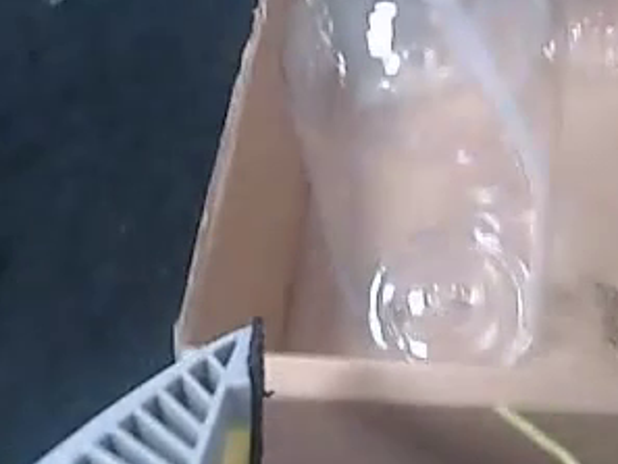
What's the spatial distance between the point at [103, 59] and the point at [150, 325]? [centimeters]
Approx. 8.3 cm.
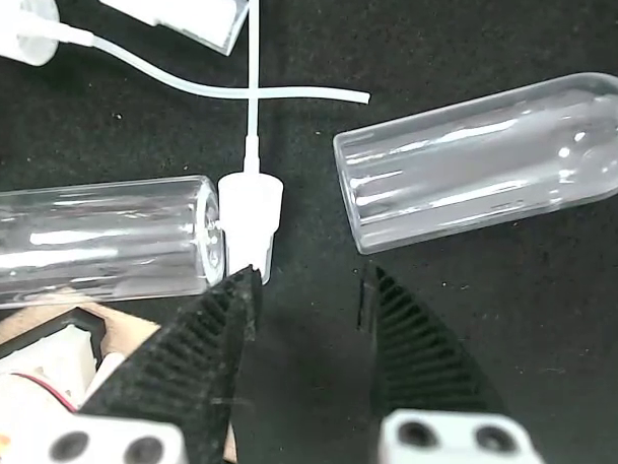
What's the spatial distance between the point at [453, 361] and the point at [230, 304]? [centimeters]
Approx. 5.4 cm.
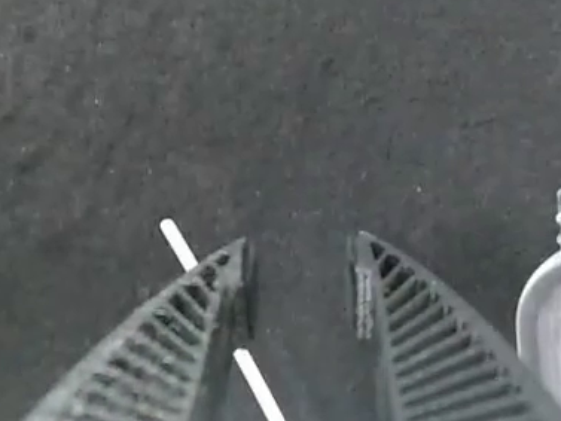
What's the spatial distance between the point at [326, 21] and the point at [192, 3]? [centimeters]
Approx. 3.9 cm.
